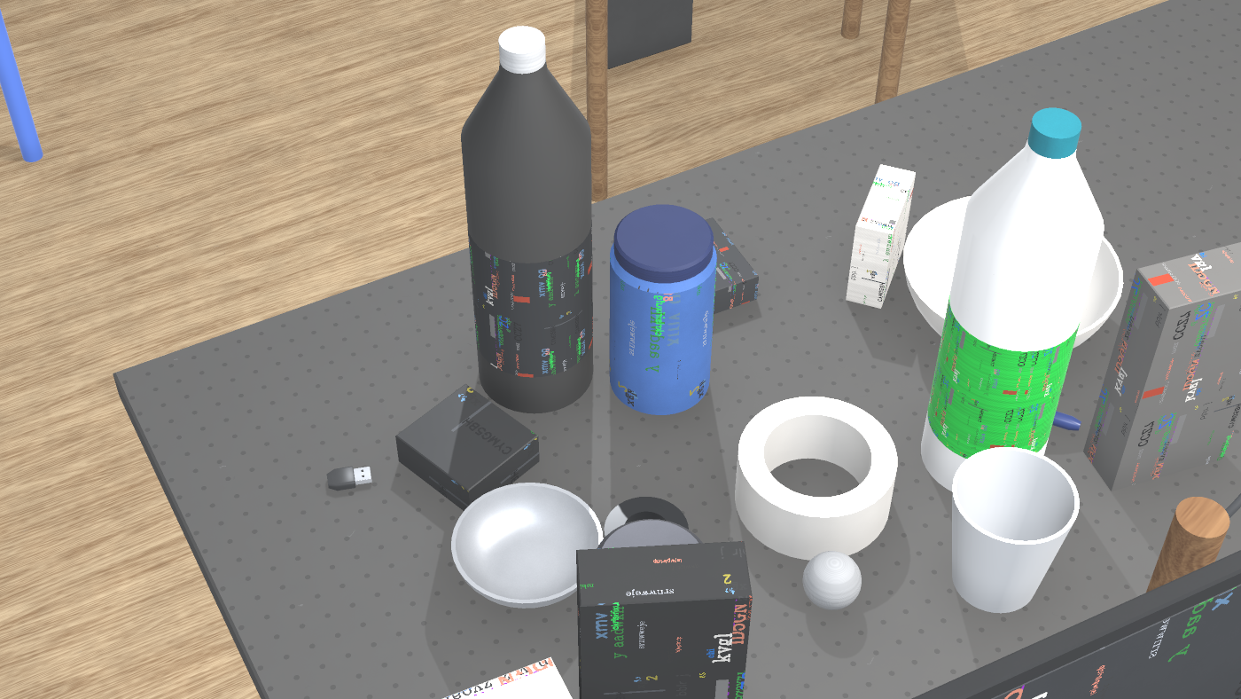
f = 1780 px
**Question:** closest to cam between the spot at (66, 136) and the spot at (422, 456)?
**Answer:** spot at (422, 456)

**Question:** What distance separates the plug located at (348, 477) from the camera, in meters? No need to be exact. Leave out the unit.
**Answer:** 1.3

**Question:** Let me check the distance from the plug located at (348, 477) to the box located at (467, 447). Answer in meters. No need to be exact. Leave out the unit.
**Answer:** 0.1

